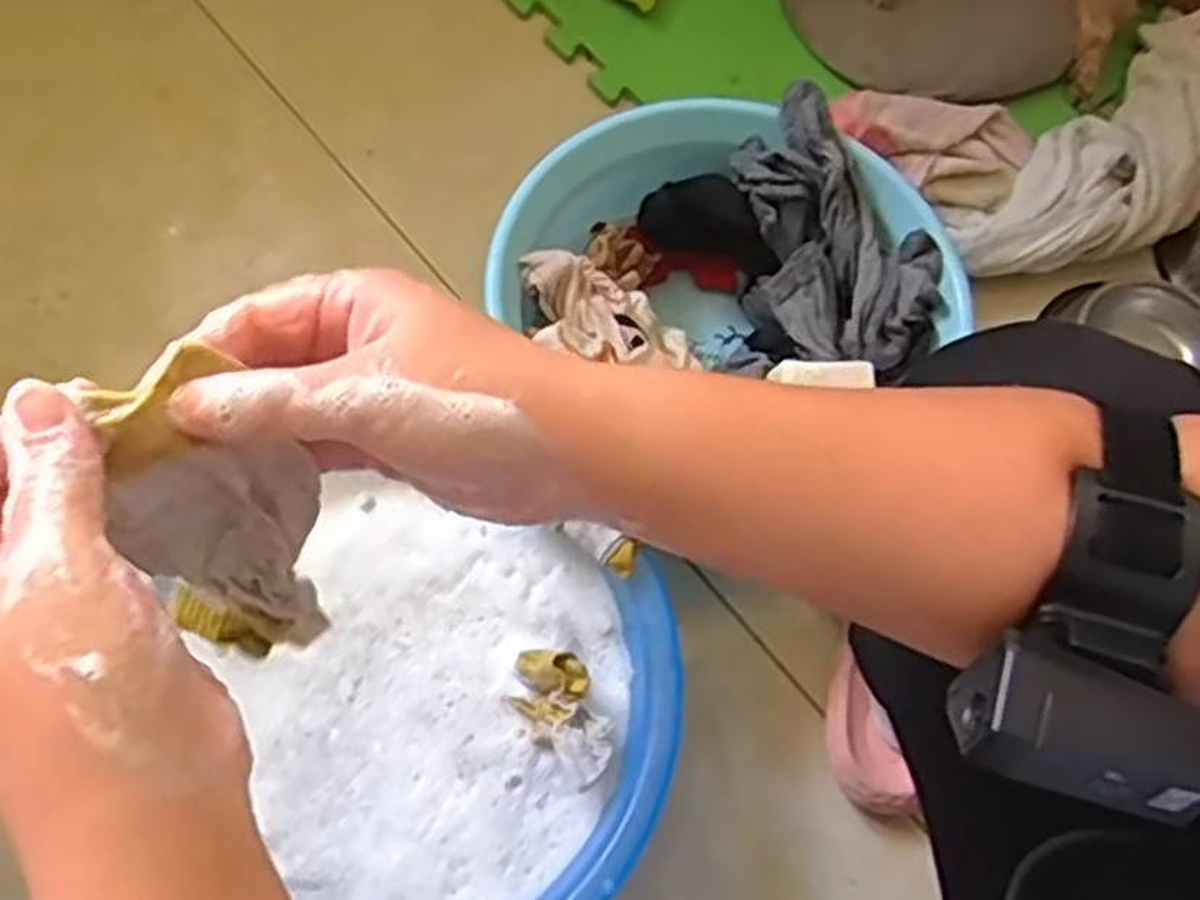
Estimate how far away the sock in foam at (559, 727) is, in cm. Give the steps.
Edge pixels: (522, 651), (604, 771)
Actual size ~ 9.2 cm
Size in the image = sqrt((604 - 522)**2 + (771 - 651)**2) = 145 px
Focal length ~ 1030 px
Depth = focal length * actual size / size in the image = 1030 * 9.2 / 145 = 65.4 cm
